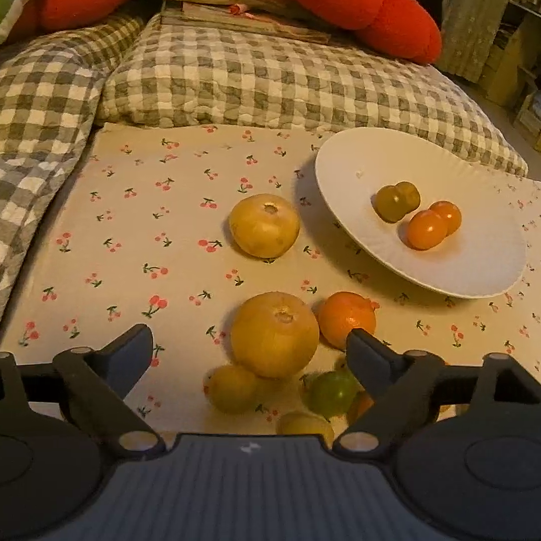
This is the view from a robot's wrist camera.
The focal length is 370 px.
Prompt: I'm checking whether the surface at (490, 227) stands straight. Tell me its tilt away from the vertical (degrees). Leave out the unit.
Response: 58

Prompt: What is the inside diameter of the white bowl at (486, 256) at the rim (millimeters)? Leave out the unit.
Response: 196

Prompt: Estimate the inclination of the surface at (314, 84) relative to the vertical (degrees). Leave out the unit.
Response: 54

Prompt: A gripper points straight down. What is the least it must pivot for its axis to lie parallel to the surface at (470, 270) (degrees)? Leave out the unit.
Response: 61

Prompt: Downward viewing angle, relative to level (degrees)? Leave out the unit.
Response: 51

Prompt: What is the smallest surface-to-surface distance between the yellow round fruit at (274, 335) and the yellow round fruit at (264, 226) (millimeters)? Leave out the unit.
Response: 52

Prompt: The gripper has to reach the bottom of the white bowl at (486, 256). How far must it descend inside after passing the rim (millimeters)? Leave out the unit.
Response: 34

